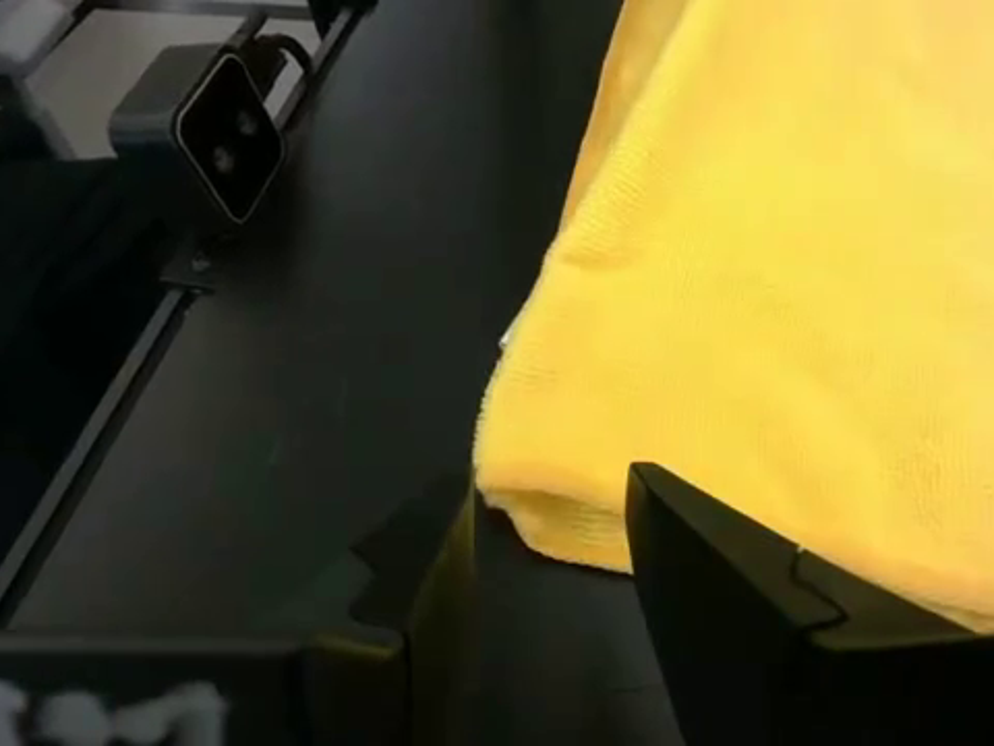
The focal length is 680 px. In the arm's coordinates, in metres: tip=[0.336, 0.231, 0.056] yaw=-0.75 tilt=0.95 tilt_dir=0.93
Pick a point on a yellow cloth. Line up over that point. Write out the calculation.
Yellow cloth: at (833, 320)
Going straight down, the gripper lands at: (565, 594)
Error right in the image ≈ 0.074 m
Error up in the image ≈ 0.065 m
Image right, in the arm's axes = (cos(yaw), sin(yaw)) = (cos(-0.75), sin(-0.75)) = (0.732, -0.682)
Image up, in the arm's axes = (-sin(yaw), cos(yaw)) = (0.682, 0.732)
Move = error right · image right + error up · image up = 0.074 · (0.732, -0.682) + 0.065 · (0.682, 0.732) = (0.098, -0.003) m
New position = tip + move = (0.336, 0.231) + (0.098, -0.003) = (0.434, 0.228) m
Length of the move = √(0.098² + (-0.003)²) = 0.098 m
Lined up before moving (within 0.02 m)? 0.098 ≥ 0.02, so no
